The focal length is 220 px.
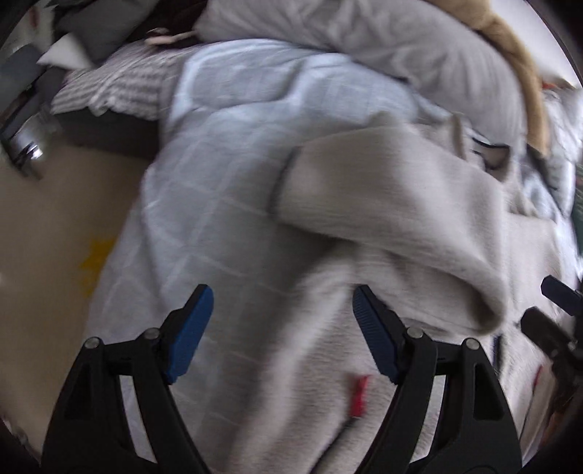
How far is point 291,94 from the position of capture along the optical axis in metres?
0.29

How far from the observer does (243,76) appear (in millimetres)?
312

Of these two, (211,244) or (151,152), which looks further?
(151,152)

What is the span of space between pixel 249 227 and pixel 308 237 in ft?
0.20

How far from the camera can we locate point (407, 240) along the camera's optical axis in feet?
0.51

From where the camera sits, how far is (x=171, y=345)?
64 millimetres

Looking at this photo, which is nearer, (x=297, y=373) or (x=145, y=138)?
(x=297, y=373)

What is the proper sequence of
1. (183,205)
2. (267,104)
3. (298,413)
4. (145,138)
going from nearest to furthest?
(298,413), (183,205), (267,104), (145,138)

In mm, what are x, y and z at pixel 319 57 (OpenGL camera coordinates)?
(68, 319, -314)

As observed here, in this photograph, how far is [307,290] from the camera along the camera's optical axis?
0.599 feet

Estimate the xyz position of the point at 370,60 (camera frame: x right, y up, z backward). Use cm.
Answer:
(17.7, 34.4, -32.6)

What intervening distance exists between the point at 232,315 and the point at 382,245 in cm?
14.2

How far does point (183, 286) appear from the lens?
19.3 centimetres

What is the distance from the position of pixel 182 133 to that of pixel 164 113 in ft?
0.47

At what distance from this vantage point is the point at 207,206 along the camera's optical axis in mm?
230

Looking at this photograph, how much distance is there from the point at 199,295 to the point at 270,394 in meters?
0.12

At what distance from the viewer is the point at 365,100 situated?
0.29m

